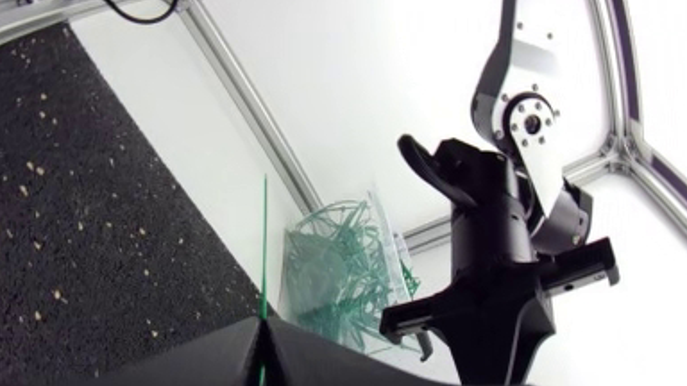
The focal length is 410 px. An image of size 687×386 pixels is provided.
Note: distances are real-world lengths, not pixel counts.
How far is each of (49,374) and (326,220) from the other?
51.0 cm

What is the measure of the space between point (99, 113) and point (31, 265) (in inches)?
6.39

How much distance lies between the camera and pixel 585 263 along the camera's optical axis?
7.81 inches

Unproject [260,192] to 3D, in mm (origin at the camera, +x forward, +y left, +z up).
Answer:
(644, 133, 2)

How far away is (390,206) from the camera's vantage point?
0.894 meters

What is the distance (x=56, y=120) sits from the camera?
0.243 meters

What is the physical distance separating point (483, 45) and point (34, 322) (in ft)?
2.590

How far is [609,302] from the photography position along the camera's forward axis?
0.604 meters

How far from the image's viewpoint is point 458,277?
239mm

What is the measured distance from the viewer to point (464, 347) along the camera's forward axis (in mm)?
206

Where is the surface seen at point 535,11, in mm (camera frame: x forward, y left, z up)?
(262, -150, 136)

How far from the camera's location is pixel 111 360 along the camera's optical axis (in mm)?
214

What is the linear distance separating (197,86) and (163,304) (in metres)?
0.378

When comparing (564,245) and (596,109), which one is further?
(596,109)

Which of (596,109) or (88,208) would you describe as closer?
(88,208)

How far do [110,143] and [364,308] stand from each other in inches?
14.16

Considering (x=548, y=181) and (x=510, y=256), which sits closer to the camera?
(x=510, y=256)

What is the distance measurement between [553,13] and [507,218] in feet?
0.539

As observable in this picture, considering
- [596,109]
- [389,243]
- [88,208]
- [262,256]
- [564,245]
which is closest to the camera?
[88,208]

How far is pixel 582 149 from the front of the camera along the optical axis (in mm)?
849

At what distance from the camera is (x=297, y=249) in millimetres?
627

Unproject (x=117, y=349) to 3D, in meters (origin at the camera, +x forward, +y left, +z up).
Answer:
(0.223, 0.146, -0.103)

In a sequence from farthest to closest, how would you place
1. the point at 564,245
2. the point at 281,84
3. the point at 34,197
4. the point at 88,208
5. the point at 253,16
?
the point at 281,84 > the point at 253,16 > the point at 564,245 > the point at 88,208 > the point at 34,197
